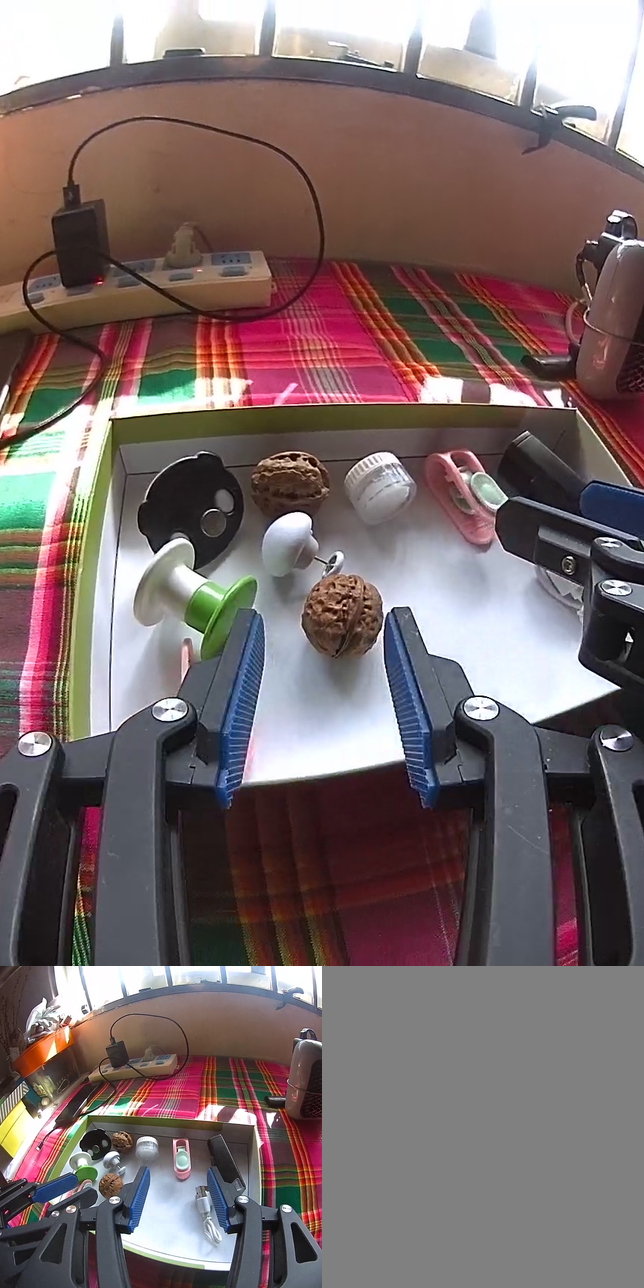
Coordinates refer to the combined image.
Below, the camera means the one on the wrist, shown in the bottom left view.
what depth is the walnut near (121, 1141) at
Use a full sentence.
The walnut near (121, 1141) appears at a camera distance of 181 mm.
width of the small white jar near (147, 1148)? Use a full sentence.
The width of the small white jar near (147, 1148) is 27 mm.
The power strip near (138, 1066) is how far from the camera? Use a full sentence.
The distance from the camera to the power strip near (138, 1066) is 343 mm.
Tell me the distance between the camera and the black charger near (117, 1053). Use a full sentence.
From the lens, the black charger near (117, 1053) is about 335 mm away.
